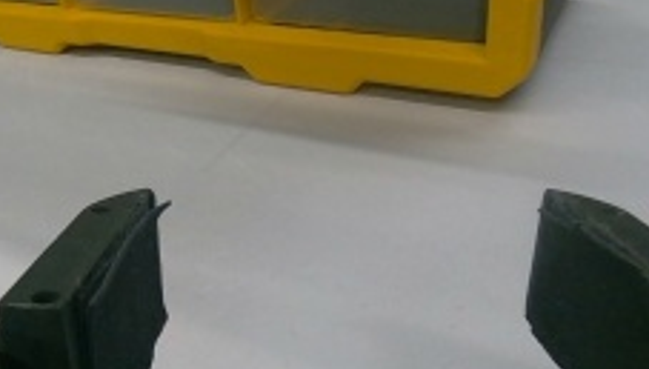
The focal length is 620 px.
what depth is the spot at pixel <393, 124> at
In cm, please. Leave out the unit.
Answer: 26.9
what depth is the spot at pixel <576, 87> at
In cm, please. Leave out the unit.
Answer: 28.1
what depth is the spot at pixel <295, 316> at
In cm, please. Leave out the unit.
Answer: 18.3
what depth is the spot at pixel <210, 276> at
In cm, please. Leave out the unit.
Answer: 20.0
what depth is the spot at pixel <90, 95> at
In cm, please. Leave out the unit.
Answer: 31.8
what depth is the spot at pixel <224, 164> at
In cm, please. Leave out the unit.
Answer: 25.5
